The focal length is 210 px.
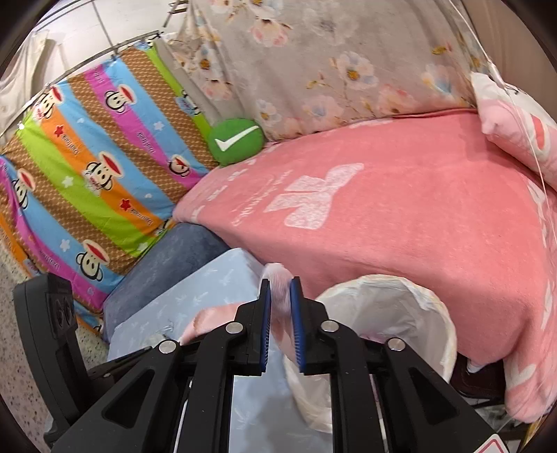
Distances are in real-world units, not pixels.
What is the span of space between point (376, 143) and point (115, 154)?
46.85 inches

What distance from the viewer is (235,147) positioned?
47.90 inches

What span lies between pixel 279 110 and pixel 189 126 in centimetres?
57.1

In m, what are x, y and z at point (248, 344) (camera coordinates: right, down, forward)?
(-0.011, 0.040, 0.070)

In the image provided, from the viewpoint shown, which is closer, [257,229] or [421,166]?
[421,166]

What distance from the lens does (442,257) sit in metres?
0.257

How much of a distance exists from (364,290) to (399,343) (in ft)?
0.969

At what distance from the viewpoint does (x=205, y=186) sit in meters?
1.148

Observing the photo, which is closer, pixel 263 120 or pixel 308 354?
pixel 308 354

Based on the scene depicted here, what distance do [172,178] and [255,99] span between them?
64.7 centimetres

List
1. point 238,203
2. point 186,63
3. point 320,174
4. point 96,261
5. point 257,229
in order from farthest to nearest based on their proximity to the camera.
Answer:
1. point 186,63
2. point 96,261
3. point 238,203
4. point 320,174
5. point 257,229

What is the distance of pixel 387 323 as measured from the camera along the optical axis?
0.376 meters

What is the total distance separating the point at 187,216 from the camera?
101.2 cm

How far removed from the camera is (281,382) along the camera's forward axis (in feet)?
0.899

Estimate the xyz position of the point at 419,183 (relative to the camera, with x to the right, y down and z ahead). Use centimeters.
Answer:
(30.0, -11.0, 38.5)

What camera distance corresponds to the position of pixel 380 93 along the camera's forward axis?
64.7 cm

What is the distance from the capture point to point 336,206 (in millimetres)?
476

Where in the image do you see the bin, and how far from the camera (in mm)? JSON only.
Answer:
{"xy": [421, 300], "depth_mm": 258}
